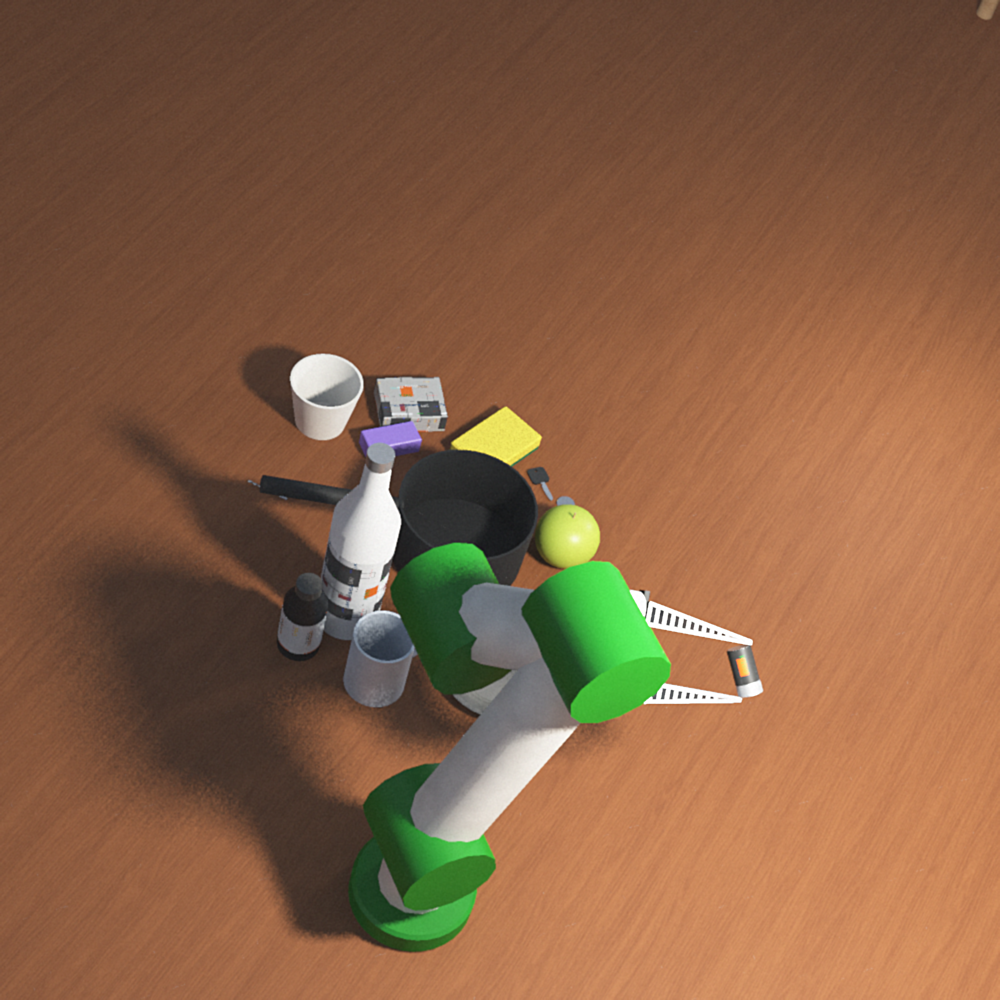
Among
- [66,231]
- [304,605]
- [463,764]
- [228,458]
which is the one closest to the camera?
[463,764]

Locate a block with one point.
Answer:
(394, 436)

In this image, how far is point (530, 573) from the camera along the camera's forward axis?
2.466 m

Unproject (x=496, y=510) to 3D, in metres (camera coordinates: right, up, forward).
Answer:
(-0.004, -0.013, 2.503)

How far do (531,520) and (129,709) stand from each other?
534 mm

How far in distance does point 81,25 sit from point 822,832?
1609 millimetres

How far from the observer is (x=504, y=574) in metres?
2.395

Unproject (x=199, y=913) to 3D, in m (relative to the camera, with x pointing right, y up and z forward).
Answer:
(-0.317, -0.436, 2.101)

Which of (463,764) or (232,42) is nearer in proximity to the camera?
(463,764)

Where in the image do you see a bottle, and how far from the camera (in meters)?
[302, 619], 2.257 meters

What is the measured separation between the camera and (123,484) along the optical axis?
243.5cm

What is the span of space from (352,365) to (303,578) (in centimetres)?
37.9

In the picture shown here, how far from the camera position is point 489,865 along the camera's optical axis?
203.8 centimetres

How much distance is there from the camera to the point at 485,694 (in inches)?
91.97

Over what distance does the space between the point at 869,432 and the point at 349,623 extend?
825mm

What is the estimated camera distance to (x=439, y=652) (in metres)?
1.939

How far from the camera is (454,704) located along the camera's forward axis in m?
2.324

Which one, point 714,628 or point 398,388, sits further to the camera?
point 398,388

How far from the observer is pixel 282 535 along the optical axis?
243.1 cm
